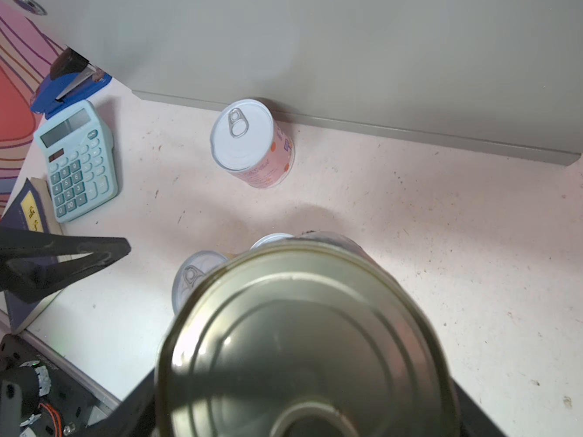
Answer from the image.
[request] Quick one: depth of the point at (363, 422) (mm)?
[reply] 73 mm
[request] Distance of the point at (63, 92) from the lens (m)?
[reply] 0.486 m
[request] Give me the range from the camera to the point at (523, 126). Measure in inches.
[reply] 8.5 in
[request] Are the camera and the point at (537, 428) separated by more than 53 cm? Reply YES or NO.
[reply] NO
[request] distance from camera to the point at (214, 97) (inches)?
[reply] 14.2 in
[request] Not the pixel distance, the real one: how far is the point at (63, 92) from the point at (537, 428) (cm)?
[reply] 71.3 cm
